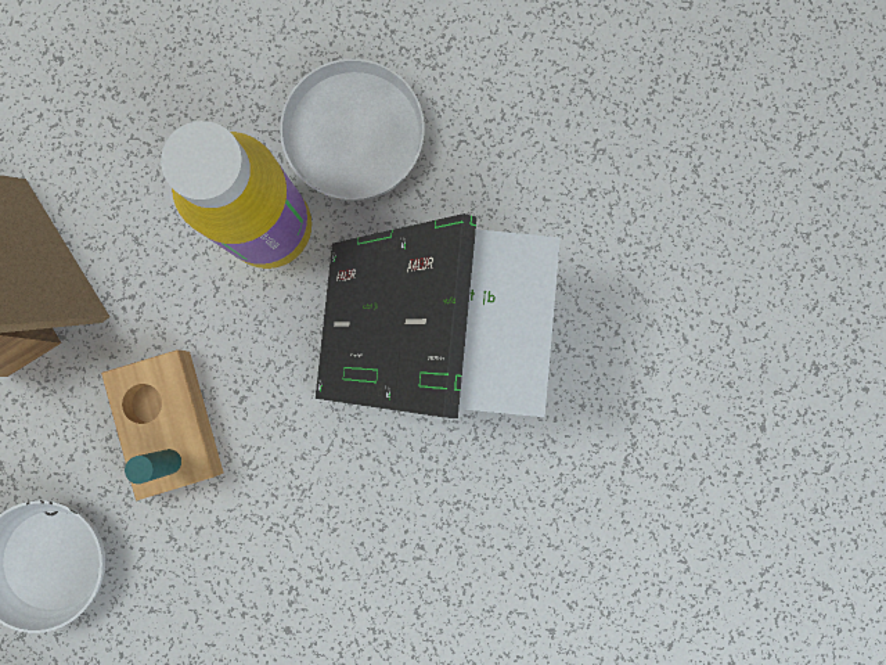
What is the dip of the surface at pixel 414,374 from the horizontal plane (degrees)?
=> 55
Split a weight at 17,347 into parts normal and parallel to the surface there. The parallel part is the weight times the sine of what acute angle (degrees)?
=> 90
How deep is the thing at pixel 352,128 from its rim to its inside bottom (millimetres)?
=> 10
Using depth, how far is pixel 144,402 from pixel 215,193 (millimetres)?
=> 146
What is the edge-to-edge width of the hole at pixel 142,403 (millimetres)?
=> 19
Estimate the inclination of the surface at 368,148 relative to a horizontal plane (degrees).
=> 0
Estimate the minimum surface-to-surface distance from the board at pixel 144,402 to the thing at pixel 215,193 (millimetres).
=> 53
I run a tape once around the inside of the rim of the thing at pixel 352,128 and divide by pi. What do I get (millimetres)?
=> 71
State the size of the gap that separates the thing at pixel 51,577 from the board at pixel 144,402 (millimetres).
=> 24
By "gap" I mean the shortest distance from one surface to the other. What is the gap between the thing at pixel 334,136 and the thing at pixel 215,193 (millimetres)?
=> 5
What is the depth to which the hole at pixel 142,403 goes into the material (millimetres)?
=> 12
